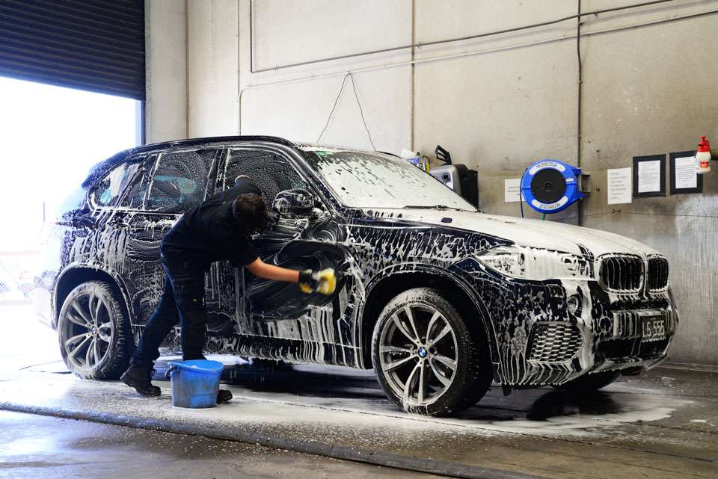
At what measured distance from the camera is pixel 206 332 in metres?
6.35

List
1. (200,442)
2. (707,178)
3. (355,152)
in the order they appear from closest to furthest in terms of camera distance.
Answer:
(200,442), (355,152), (707,178)

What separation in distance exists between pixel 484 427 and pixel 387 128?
20.8ft

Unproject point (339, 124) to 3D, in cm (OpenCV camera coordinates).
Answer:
(-24, -147, 1140)

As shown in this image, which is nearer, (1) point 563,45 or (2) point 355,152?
(2) point 355,152

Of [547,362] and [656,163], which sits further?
[656,163]

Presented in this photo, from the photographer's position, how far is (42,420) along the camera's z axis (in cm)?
543

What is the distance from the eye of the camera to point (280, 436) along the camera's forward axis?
470cm

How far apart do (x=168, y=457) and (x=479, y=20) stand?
283 inches

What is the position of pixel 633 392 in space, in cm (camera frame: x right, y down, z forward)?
(206, 115, 670)

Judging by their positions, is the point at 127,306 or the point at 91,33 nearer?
the point at 127,306

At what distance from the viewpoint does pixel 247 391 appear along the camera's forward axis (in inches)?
261

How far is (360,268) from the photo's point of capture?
557 centimetres

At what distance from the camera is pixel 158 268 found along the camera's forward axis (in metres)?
6.55

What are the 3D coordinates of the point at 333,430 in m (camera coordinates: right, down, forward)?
(-0.14, 1.06, 4.93)

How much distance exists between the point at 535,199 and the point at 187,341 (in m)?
4.60

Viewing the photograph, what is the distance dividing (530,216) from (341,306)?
14.8 ft

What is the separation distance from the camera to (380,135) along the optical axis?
36.1ft

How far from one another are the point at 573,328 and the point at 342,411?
5.25 ft

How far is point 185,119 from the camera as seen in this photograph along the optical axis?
13.3 metres

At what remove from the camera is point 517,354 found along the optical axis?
16.4ft

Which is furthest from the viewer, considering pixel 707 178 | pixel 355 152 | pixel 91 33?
pixel 91 33

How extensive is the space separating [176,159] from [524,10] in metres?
4.75
